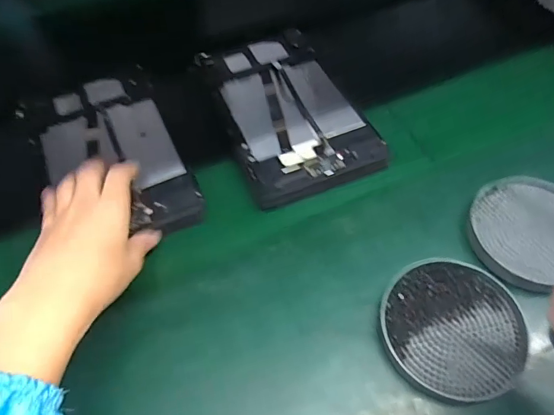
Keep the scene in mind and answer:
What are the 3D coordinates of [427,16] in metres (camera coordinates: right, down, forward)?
(0.282, -0.357, 0.795)

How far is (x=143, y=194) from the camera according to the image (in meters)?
0.436

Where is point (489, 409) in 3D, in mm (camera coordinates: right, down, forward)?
(167, 160, 335)

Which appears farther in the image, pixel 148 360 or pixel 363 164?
pixel 363 164

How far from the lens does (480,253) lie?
1.281 feet

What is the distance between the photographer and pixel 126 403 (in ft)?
1.125

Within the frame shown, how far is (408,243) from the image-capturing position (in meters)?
0.414

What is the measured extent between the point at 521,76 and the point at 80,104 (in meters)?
0.558

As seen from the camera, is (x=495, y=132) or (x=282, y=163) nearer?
(x=282, y=163)

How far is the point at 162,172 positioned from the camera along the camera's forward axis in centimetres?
44.9

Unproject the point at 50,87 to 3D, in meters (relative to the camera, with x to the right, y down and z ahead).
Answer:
(-0.459, -0.243, 0.861)

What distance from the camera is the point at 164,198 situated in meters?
0.430

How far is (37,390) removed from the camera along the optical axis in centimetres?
24.3

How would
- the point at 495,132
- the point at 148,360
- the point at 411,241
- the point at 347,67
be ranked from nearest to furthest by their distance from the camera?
the point at 148,360, the point at 411,241, the point at 495,132, the point at 347,67

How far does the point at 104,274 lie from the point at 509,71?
0.547 meters

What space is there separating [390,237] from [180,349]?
224 mm

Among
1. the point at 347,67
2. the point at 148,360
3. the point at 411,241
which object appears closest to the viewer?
the point at 148,360

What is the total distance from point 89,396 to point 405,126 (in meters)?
0.427

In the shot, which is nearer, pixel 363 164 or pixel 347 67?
pixel 363 164

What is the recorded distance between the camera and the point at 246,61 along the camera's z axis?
21.58 inches

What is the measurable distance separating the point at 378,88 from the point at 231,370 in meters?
0.716

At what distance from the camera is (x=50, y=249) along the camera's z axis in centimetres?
30.6

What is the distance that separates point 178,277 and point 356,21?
76.2 centimetres
